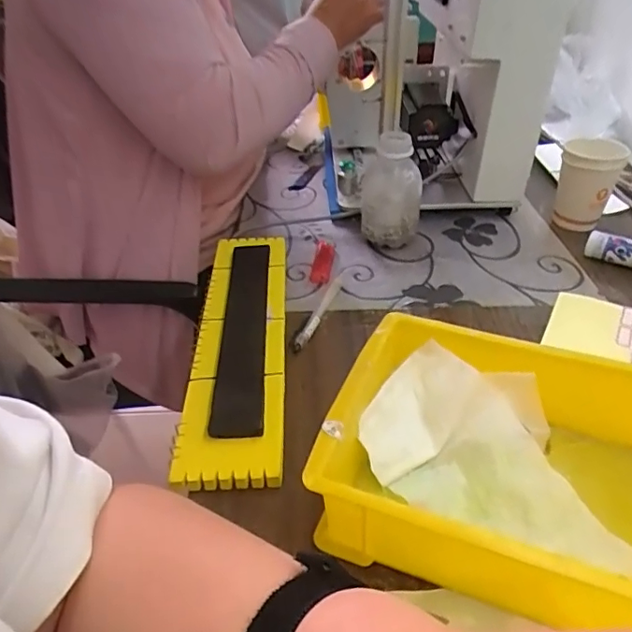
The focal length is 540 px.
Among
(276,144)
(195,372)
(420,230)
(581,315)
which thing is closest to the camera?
(195,372)

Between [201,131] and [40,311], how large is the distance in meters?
0.333

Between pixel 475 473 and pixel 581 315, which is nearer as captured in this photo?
pixel 475 473

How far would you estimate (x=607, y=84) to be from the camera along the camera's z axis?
0.908 metres

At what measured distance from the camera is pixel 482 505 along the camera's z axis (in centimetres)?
35.3

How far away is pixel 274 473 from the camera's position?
1.271 ft

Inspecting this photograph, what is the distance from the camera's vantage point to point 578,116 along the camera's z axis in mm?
891

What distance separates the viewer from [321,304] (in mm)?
562

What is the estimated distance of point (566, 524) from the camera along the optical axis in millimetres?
346

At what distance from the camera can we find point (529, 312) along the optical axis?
556mm

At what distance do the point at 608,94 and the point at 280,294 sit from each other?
717mm

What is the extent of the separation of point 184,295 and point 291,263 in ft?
0.520

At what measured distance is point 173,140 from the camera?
79.1 centimetres

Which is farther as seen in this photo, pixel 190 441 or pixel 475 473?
pixel 190 441

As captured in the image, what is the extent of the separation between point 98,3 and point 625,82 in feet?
2.614

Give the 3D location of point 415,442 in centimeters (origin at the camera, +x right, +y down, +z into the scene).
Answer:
(7.2, 9.2, 39.1)

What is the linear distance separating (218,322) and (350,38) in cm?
51.0

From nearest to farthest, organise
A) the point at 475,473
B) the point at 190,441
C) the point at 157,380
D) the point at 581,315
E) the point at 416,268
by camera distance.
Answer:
the point at 475,473 → the point at 190,441 → the point at 581,315 → the point at 416,268 → the point at 157,380

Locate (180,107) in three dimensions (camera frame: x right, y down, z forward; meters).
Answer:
(-0.173, -0.267, 0.691)

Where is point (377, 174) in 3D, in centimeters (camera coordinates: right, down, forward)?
(7.5, -17.3, 65.8)

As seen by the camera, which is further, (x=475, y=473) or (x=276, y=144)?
(x=276, y=144)

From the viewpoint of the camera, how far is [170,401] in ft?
2.584

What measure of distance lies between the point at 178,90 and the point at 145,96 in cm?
7.1
